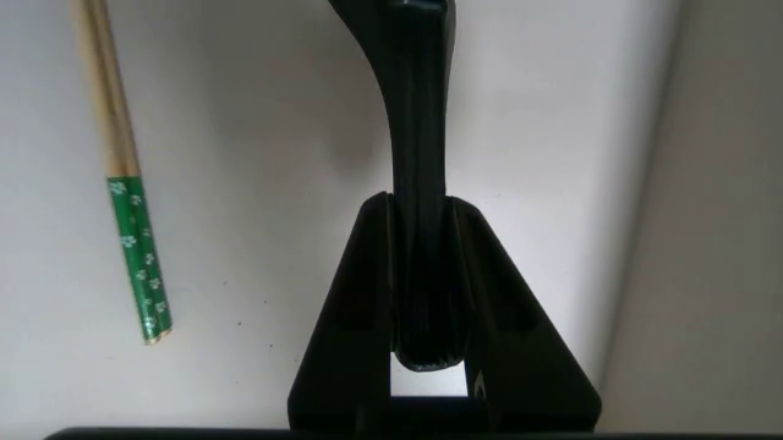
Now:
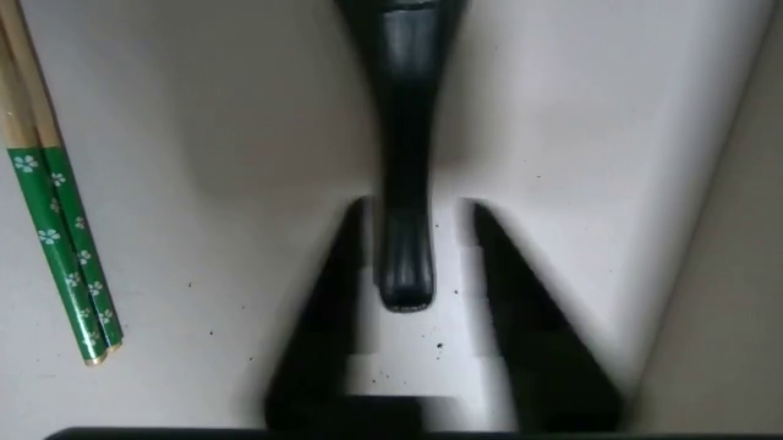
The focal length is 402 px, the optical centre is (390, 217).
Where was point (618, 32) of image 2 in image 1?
[550, 85]
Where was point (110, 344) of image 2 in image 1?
[163, 329]
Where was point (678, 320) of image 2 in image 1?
[629, 316]
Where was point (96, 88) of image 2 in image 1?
[167, 134]
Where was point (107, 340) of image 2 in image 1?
[160, 326]
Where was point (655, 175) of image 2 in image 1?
[594, 193]
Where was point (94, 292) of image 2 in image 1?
[154, 286]
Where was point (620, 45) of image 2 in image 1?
[553, 94]
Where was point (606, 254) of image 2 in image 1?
[561, 259]
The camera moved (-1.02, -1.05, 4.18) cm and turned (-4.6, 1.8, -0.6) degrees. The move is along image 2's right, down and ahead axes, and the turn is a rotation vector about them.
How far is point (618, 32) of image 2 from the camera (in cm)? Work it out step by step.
Match in image 1: (550, 85)
Lens distortion: small
Without the rotation = (550, 85) rotated by (4.6, -1.8, 0.6) degrees = (542, 52)
Disparity in x = 542 - 618 = -76 px
Pixels from centre = 542 - 390 = 152 px
Depth = (focal length × move right - pixels from centre × move ahead) / disparity = (402 × (-1.02) - 152 × 4.18) / (-76) = (-410.04 - 635.36) / (-76) = -1045.4 / (-76) = 13.8 cm
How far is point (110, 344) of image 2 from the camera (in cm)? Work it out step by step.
Match in image 1: (163, 329)
Lens distortion: small
Without the rotation = (163, 329) rotated by (4.6, -1.8, 0.6) degrees = (150, 294)
Disparity in y = 294 - 344 = -50 px
Pixels from centre = 294 - 217 = 77 px
Depth = (focal length × move down - pixels from centre × move ahead) / disparity = (402 × (-1.05) - 77 × 4.18) / (-50) = (-422.1 - 321.86) / (-50) = -743.96 / (-50) = 14.9 cm
